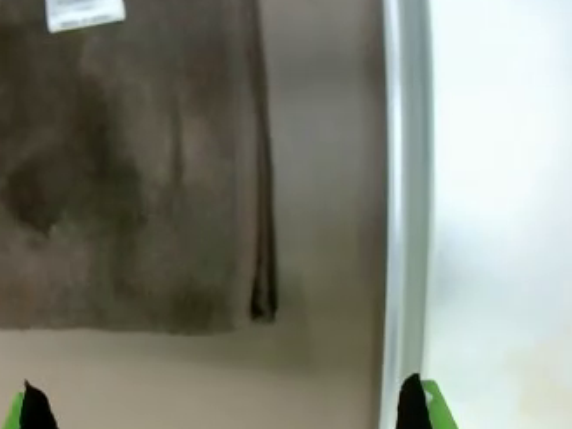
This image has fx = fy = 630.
Question: Along the viewing direction, how far away is the spot at pixel 77,206?
Answer: The spot at pixel 77,206 sits about 23.8 cm away.

Question: what is distance of the spot at pixel 171,299 to the camera
Answer: Depth: 23.6 cm.

Question: Tell me how far into the scene the limp folded brown cloth located at 88,129 sits, measured from the camera.
Answer: 23.3 cm from the camera.

Question: Compared with the spot at pixel 311,44, is the spot at pixel 79,417 closer to the camera?
Answer: No

Question: hey which is further back, the spot at pixel 13,354 or the spot at pixel 229,164
Answer: The spot at pixel 13,354 is farther.

Question: distance from camera to the spot at pixel 262,110?
Answer: Approximately 23.4 cm.

Question: I need the actual distance from the limp folded brown cloth located at 88,129 to the spot at pixel 13,354, not the on-screen one.
Answer: About 11.2 cm.

